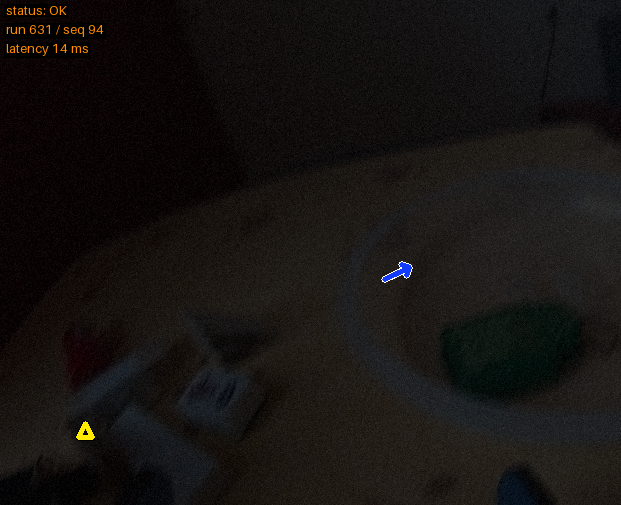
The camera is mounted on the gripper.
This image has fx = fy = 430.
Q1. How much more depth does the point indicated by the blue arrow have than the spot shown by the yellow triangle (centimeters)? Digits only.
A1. 7.1

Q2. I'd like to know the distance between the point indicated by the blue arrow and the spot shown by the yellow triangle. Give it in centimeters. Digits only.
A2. 22.5

